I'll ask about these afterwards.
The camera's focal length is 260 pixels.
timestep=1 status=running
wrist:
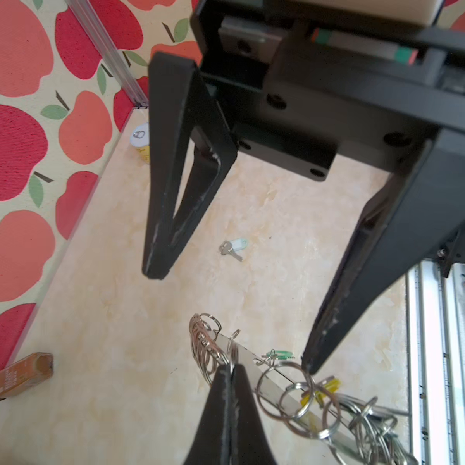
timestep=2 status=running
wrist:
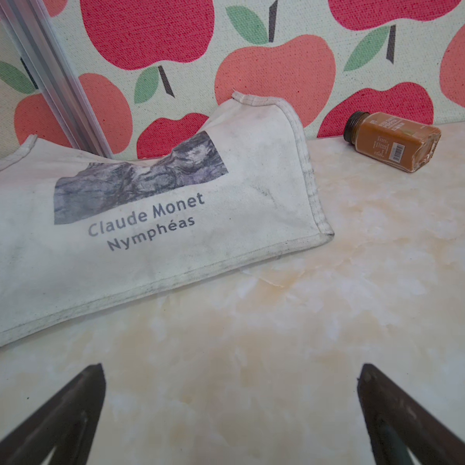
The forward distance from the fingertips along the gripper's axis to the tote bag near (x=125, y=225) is 0.151 m.
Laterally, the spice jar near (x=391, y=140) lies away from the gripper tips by 0.208 m to the right.
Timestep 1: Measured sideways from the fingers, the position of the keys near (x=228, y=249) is 0.004 m to the right.
